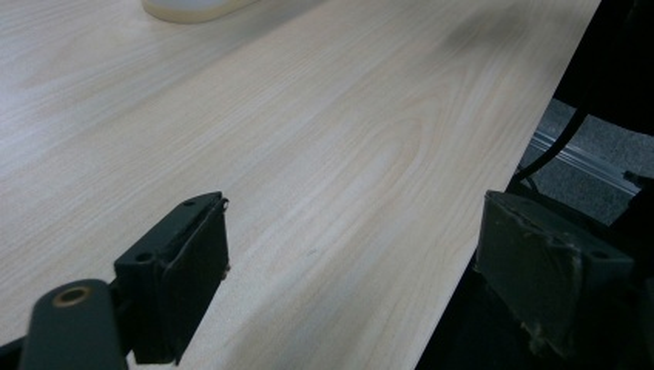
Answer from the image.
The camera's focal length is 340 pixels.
nearer the camera, point column 610, row 159 or point column 366, row 26	point column 366, row 26
distance from point column 3, row 182 to point column 366, row 26	0.24 m
3D dist point column 610, row 159 to point column 8, row 267	1.51 m
point column 3, row 182 compared to point column 8, row 267, nearer	point column 8, row 267
3D distance between point column 267, row 213 and point column 269, row 250	0.02 m
depth at point column 269, row 250	0.14 m
depth to point column 329, row 296	0.14 m
